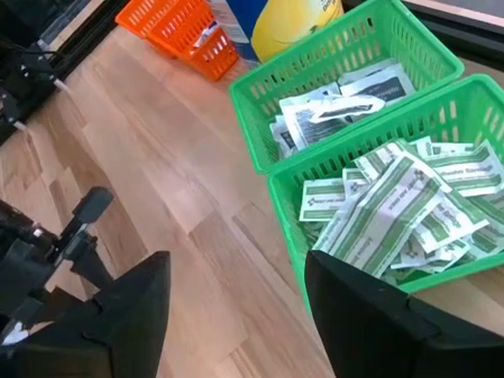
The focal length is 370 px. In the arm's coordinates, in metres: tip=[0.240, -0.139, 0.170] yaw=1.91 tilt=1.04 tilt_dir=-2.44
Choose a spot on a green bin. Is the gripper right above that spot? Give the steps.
Green bin: at (377, 34)
Spot straight below the gripper: (365, 357)
Error right in the image ≈ 0.074 m
Error up in the image ≈ 0.249 m
Image right, in the arm's axes = (cos(yaw), sin(yaw)) = (cos(1.91), sin(1.91)) = (-0.333, 0.943)
Image up, in the arm's axes = (-sin(yaw), cos(yaw)) = (-0.943, -0.333)
Move = error right × image right + error up × image up = 0.074 × (-0.333, 0.943) + 0.249 × (-0.943, -0.333) = (-0.259, -0.013) m
Target = tip + move = (0.240, -0.139) + (-0.259, -0.013) = (-0.019, -0.152) m
Distance to move = √((-0.259)² + (-0.013)²) = 0.259 m
Lined up (within 0.02 m)? 0.259 ≥ 0.02, so no
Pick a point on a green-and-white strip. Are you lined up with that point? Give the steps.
Green-and-white strip: at (405, 195)
Spot straight below the gripper: (365, 357)
Error right in the image ≈ 0.051 m
Error up in the image ≈ 0.072 m
Image right, in the arm's axes = (cos(yaw), sin(yaw)) = (cos(1.91), sin(1.91)) = (-0.333, 0.943)
Image up, in the arm's axes = (-sin(yaw), cos(yaw)) = (-0.943, -0.333)
Move = error right × image right + error up × image up = 0.051 × (-0.333, 0.943) + 0.072 × (-0.943, -0.333) = (-0.085, 0.024) m
Target = tip + move = (0.240, -0.139) + (-0.085, 0.024) = (0.155, -0.115) m
Distance to move = √((-0.085)² + 0.024²) = 0.088 m
Lined up (within 0.02 m)? 0.088 ≥ 0.02, so no
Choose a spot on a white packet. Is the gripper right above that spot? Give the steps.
White packet: at (387, 84)
Spot straight below the gripper: (365, 357)
Error right in the image ≈ 0.068 m
Error up in the image ≈ 0.196 m
Image right, in the arm's axes = (cos(yaw), sin(yaw)) = (cos(1.91), sin(1.91)) = (-0.333, 0.943)
Image up, in the arm's axes = (-sin(yaw), cos(yaw)) = (-0.943, -0.333)
Move = error right × image right + error up × image up = 0.068 × (-0.333, 0.943) + 0.196 × (-0.943, -0.333) = (-0.207, -0.001) m
Target = tip + move = (0.240, -0.139) + (-0.207, -0.001) = (0.033, -0.140) m
Distance to move = √((-0.207)² + (-0.001)²) = 0.207 m
Lined up (within 0.02 m)? 0.207 ≥ 0.02, so no
